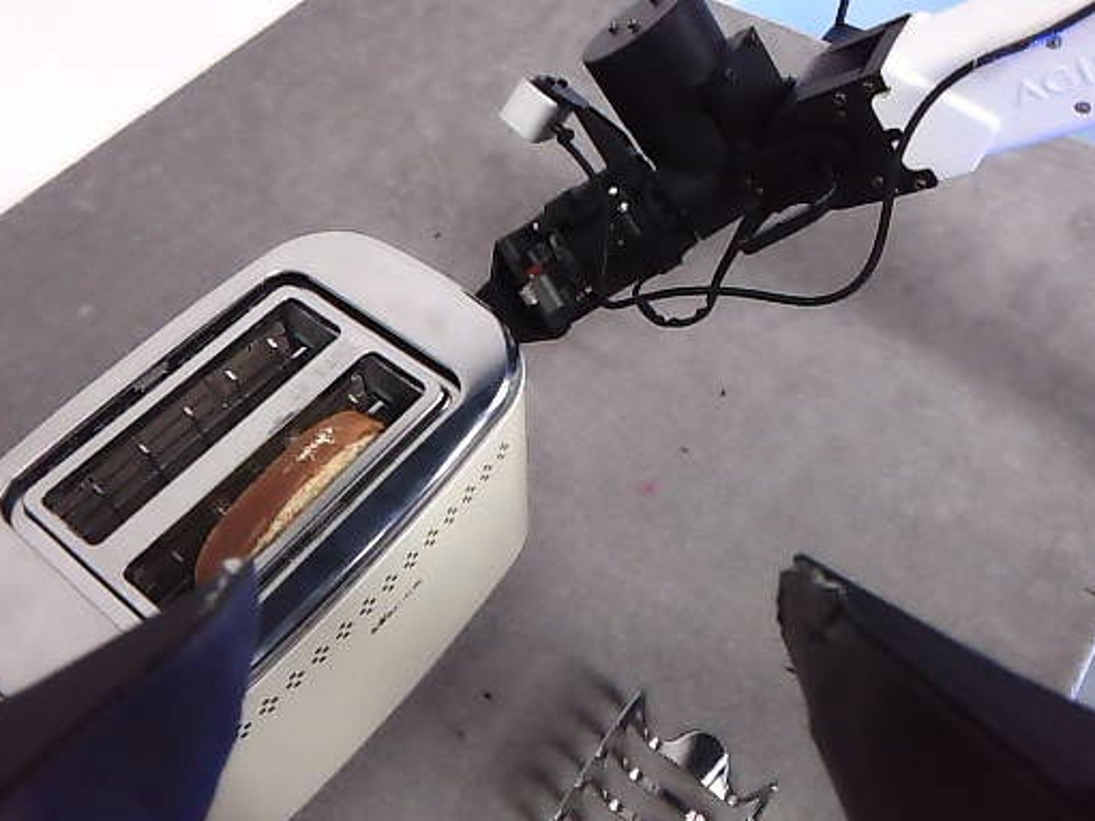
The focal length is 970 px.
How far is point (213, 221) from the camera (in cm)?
73.5
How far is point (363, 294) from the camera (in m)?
0.458
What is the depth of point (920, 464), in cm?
60.3
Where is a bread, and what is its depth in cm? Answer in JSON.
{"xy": [292, 500], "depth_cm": 39.5}
